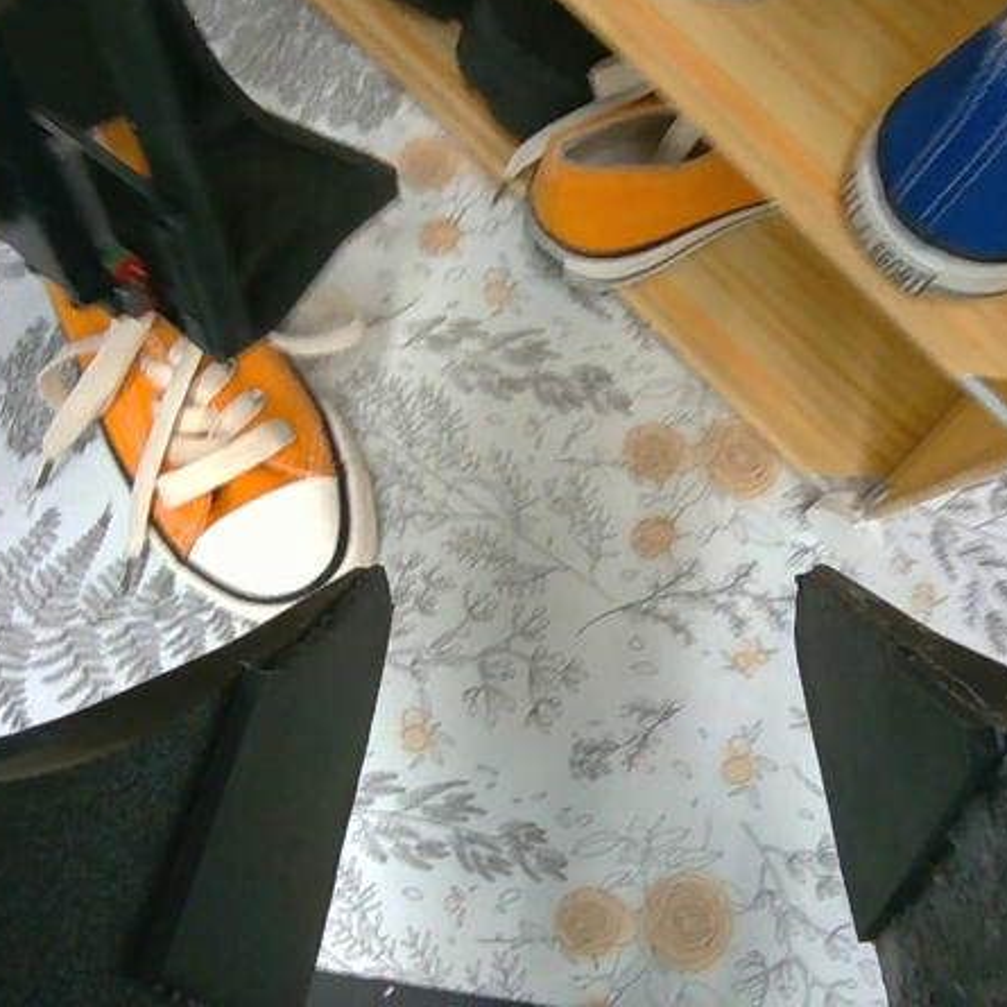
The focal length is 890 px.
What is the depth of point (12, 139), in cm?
19.5
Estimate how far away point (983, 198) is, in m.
0.230
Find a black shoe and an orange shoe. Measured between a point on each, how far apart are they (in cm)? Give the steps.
Black shoe: at (523, 50), depth ≈ 35.8 cm
Orange shoe: at (634, 191), depth ≈ 35.3 cm
Gap in the image plane ≈ 7.4 cm
Depth gap = 35.8 - 35.3 = 0.5 cm
Distance = √(gap in the image plane² + depth gap²) = √(7.4² + 0.5²) = 7.4 cm
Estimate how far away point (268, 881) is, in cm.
9.4
